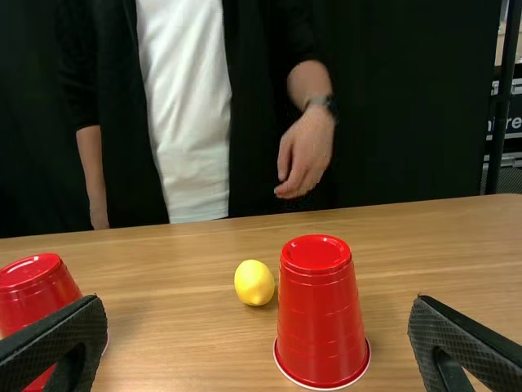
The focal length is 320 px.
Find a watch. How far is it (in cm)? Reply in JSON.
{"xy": [327, 101], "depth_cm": 55.1}
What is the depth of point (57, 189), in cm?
77.8
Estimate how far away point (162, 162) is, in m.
0.65
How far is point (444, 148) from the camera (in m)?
0.82
